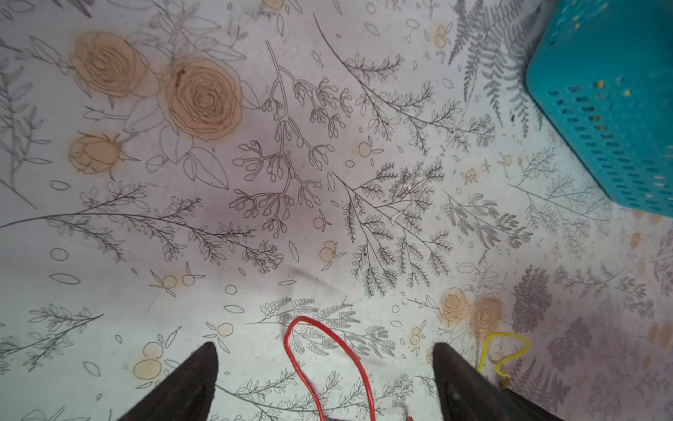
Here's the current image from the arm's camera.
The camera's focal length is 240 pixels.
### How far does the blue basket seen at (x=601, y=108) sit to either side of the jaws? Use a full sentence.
The horizontal offset in the image from the tool tip to the blue basket seen at (x=601, y=108) is 196 mm right.

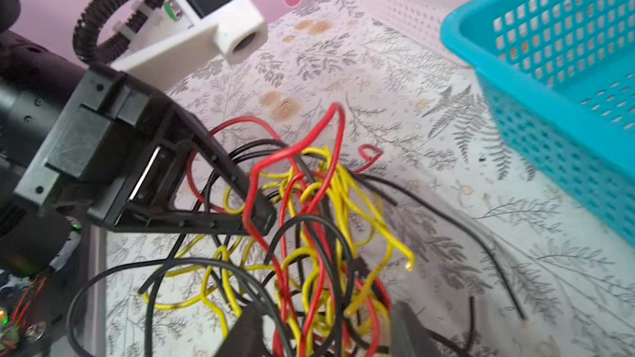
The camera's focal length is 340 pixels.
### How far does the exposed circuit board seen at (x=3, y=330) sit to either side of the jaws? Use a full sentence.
The horizontal offset in the image from the tool tip to the exposed circuit board seen at (x=3, y=330) is 266 mm left.

